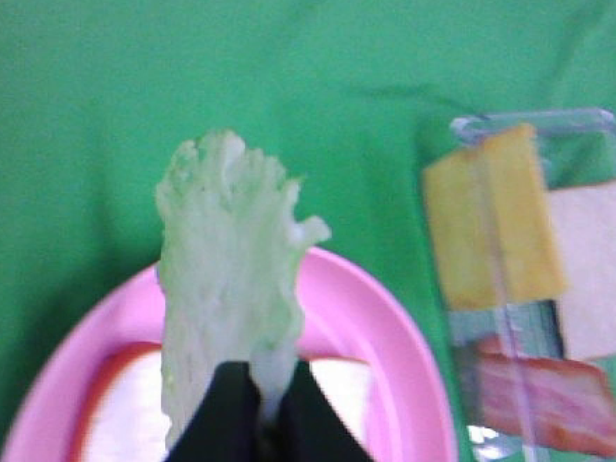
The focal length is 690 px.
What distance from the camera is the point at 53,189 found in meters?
0.279

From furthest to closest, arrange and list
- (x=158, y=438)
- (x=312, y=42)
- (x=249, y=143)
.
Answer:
(x=312, y=42) → (x=249, y=143) → (x=158, y=438)

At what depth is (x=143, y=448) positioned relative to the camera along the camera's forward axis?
10.08 inches

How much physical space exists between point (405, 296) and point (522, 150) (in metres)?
0.099

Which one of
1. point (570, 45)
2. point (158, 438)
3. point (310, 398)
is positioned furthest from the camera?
point (570, 45)

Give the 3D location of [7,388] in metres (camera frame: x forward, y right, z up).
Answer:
(0.254, -0.113, -0.059)

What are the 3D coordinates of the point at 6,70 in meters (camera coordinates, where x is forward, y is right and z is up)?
(0.277, -0.124, 0.066)

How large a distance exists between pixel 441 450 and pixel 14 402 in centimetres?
19.8

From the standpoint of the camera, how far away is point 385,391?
1.123 feet

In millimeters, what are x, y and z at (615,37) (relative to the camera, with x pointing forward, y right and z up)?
(556, 236, 150)

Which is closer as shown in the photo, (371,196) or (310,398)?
(310,398)

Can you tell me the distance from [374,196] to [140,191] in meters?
0.136

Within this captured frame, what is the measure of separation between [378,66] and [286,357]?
1.034ft

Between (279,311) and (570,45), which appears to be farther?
(570,45)

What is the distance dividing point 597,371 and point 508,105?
207 mm

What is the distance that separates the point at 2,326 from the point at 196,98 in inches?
5.42

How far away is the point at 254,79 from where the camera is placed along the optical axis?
34.9 cm

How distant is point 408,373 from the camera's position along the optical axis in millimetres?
340

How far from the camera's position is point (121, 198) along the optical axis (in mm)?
295

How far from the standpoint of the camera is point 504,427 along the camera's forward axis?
36.8 cm

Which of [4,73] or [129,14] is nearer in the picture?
[4,73]

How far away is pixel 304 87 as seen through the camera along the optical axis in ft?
1.206

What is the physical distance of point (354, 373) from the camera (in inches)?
12.63
